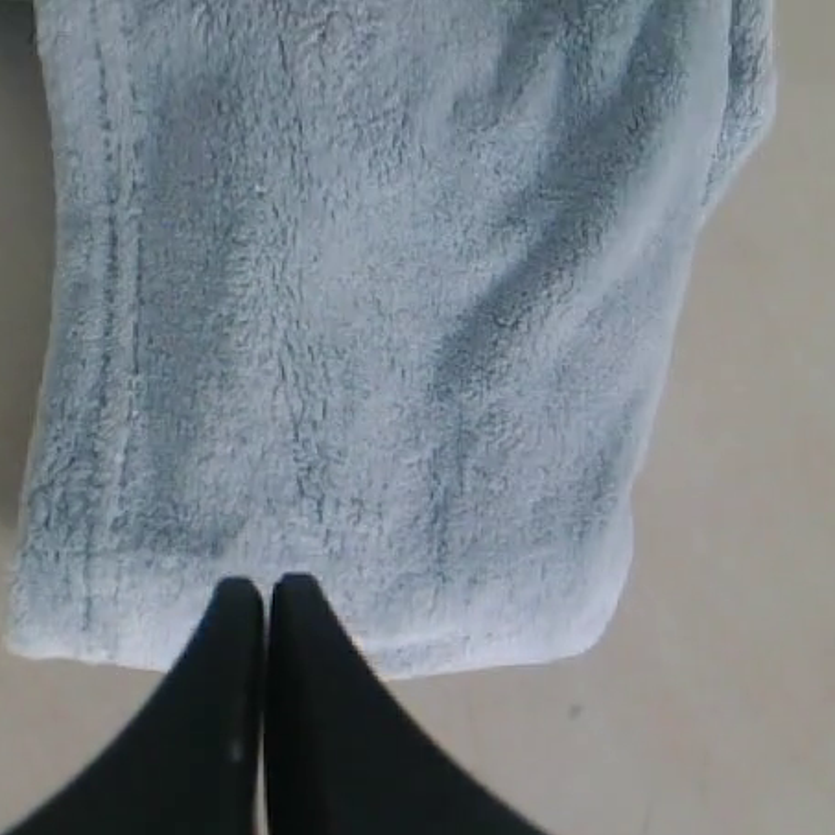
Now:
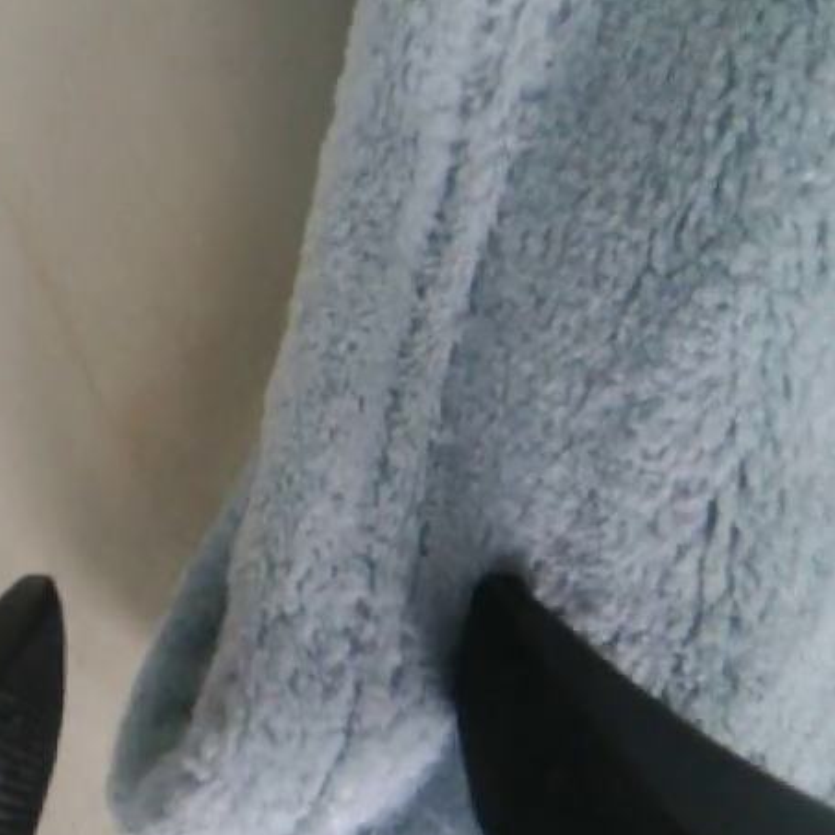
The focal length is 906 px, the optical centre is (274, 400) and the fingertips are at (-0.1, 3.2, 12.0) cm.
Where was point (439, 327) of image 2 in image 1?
[123, 314]
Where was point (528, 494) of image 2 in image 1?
[192, 387]
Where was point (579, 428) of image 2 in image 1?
[204, 340]
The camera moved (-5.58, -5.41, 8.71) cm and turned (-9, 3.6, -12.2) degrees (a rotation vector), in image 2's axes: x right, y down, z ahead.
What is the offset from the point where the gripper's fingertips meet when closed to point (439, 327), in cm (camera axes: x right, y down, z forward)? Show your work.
Match in image 1: (123, 314)
Lens distortion: small
With the camera's turn undone = (123, 314) rotated by (9, -3.6, 12.2) degrees = (97, 128)
Shift in x = 97 - 439 = -342 px
Pixels from centre = 97 - 274 = -177 px
Depth = (focal length * move right - pixels from centre * move ahead) / shift = (906 * (-5.58) - (-177) * 8.71) / (-342) = (-5055.48 - (-1541.67)) / (-342) = -3513.81 / (-342) = 10.3 cm
Right of the camera = (x - centre x) * depth / focal length = (439 - 274) * 10.3 / 906 = 1.9 cm
Down from the camera = (y - centre y) * depth / focal length = (327 - 400) * 10.3 / 906 = -0.8 cm
Offset = (right, down, depth) - fingertips = (1.9, -0.8, 10.3) - (-0.1, 3.2, 12.0) = (2.0, -4.0, -1.7) cm
Between the fingers? no
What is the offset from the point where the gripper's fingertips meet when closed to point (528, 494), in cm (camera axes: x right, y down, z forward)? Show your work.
Match in image 1: (192, 387)
Lens distortion: small
With the camera's turn undone = (192, 387) rotated by (9, -3.6, 12.2) degrees = (153, 220)
Shift in x = 153 - 528 = -375 px
Pixels from centre = 153 - 274 = -121 px
Depth = (focal length * move right - pixels from centre * move ahead) / shift = (906 * (-5.58) - (-121) * 8.71) / (-375) = (-5055.48 - (-1053.91)) / (-375) = -4001.57 / (-375) = 10.7 cm
Right of the camera = (x - centre x) * depth / focal length = (528 - 274) * 10.7 / 906 = 3.0 cm
Down from the camera = (y - centre y) * depth / focal length = (494 - 400) * 10.7 / 906 = 1.1 cm
Offset = (right, down, depth) - fingertips = (3.0, 1.1, 10.7) - (-0.1, 3.2, 12.0) = (3.1, -2.1, -1.3) cm
Between the fingers? no
